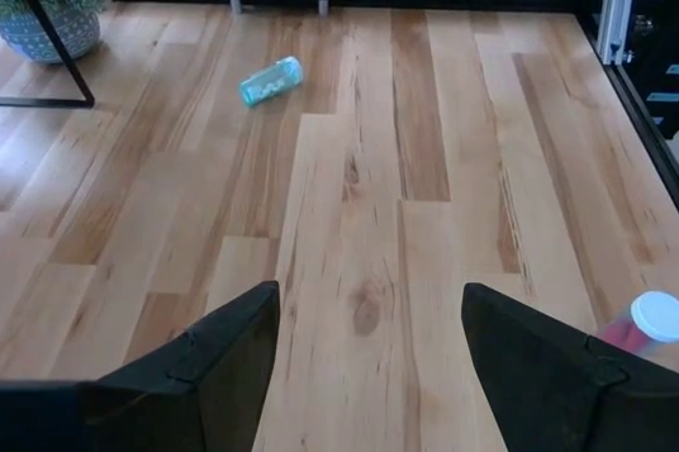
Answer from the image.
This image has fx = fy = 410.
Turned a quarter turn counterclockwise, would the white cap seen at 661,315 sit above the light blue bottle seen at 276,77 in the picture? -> yes
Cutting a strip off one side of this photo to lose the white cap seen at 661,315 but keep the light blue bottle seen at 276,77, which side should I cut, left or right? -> right
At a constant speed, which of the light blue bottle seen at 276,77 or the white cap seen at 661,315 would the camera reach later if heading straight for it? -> the light blue bottle
